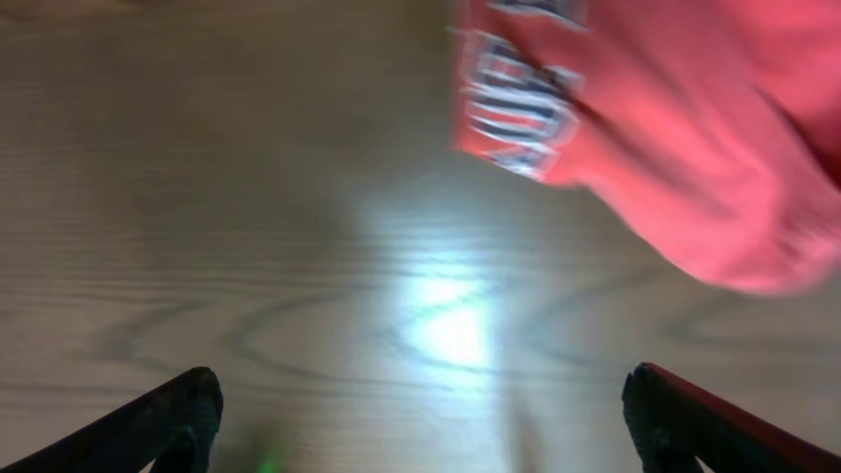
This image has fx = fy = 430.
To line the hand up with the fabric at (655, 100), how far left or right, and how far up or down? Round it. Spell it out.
Twelve centimetres right, four centimetres up.
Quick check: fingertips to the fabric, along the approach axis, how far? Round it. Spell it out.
Sixteen centimetres.
